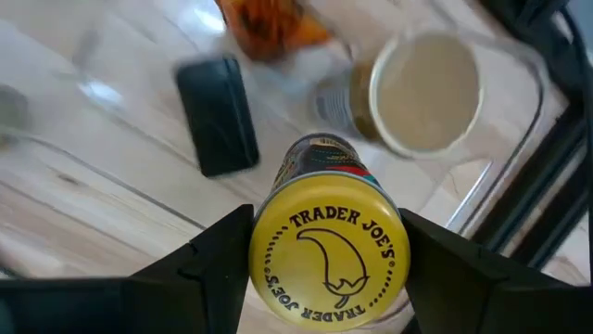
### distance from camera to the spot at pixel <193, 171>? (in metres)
roughly 0.233 metres

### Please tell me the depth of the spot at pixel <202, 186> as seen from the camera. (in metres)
roughly 0.237 metres

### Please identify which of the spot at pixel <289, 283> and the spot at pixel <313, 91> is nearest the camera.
the spot at pixel <289, 283>

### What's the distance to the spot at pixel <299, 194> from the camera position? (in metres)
roughly 0.082 metres

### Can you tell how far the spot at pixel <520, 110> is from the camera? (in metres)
roughly 0.280 metres

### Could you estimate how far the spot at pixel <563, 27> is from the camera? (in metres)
roughly 0.246 metres

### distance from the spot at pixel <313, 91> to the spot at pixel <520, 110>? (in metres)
roughly 0.202 metres

